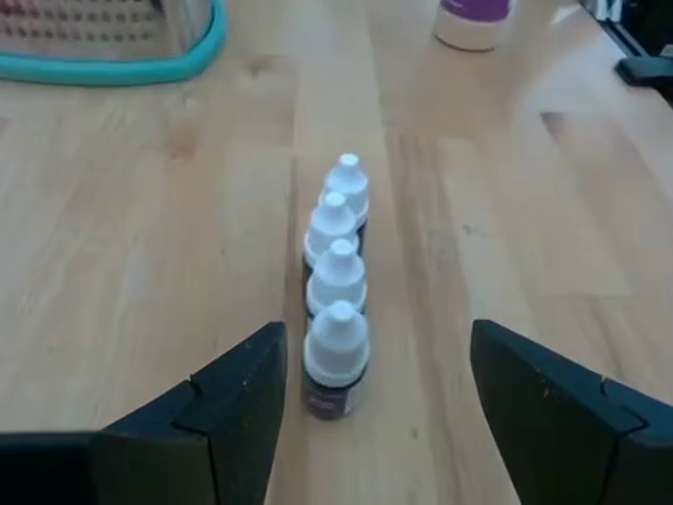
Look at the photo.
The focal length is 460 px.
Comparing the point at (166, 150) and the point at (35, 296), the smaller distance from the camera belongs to the point at (35, 296).
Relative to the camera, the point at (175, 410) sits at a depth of 0.06 m.
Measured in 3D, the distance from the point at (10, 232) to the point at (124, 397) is 0.09 m.
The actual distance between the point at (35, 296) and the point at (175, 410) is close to 0.13 m.
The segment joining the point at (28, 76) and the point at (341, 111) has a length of 0.17 m.
